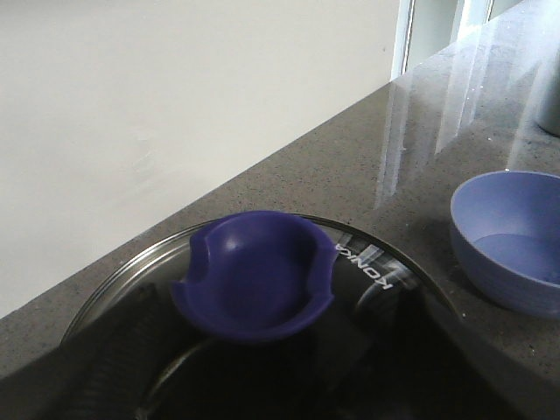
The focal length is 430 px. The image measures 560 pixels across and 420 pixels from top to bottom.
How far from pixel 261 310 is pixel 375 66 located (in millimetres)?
622

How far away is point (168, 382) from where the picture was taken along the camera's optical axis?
17.8 cm

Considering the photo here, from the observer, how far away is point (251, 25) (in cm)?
46.1

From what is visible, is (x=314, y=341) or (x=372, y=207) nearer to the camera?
(x=314, y=341)

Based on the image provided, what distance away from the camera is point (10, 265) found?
0.36 m

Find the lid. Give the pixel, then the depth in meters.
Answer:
(376, 280), 0.195 meters

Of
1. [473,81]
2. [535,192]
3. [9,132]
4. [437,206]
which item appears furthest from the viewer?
[473,81]

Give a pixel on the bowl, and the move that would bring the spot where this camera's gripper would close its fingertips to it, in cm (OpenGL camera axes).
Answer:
[512,237], offset (22.1, -1.0, -29.8)

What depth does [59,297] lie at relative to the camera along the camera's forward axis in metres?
0.39

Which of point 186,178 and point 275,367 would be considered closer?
point 275,367

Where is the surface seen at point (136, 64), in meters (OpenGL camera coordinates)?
(-0.125, 0.111, -0.377)

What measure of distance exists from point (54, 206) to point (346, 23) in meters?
0.43

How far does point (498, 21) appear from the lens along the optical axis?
3.308ft

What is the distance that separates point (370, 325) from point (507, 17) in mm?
1096

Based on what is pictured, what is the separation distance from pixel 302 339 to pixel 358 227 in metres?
0.30

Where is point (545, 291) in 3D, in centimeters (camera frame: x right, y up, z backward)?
(19.1, -7.2, -31.5)

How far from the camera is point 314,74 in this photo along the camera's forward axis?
58.0cm

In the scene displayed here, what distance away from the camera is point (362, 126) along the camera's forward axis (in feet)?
2.04

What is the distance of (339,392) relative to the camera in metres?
0.16
